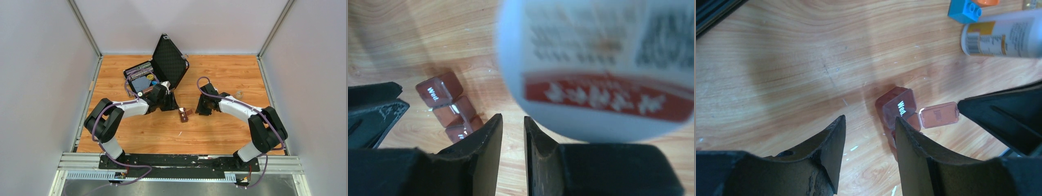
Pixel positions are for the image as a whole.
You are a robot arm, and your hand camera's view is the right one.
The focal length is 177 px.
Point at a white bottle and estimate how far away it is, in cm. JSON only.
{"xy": [1001, 34], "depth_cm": 19.3}
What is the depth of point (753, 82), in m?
0.123
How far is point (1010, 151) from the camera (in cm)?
43.3
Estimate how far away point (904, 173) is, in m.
0.109
